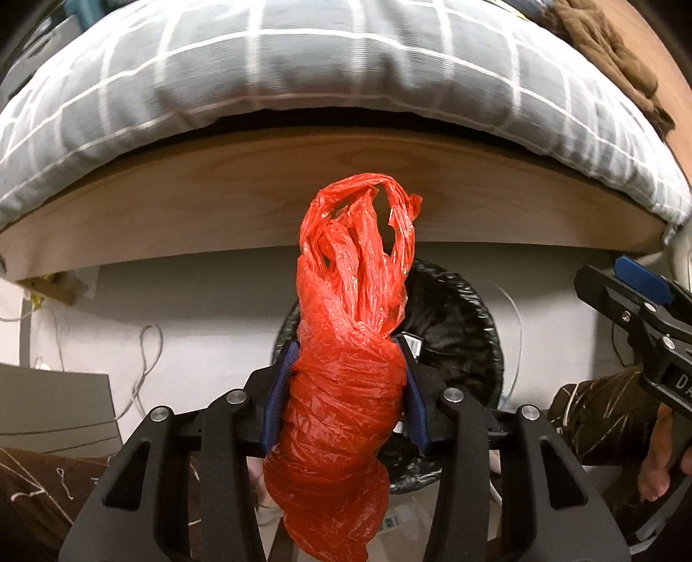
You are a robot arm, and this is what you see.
**Question:** From where this photo was taken, how far away is the spot at [373, 448]?
1. 7.5 cm 2. 14.0 cm
**Answer:** 1. 7.5 cm

**Question:** does the spot at [238, 209] sit further than 10 cm away from the lens
1. Yes 2. No
**Answer:** 1. Yes

**Question:** What is the direct line distance between the spot at [461, 280] and the spot at [373, 448]?
1. 27.4 cm 2. 17.6 cm
**Answer:** 1. 27.4 cm

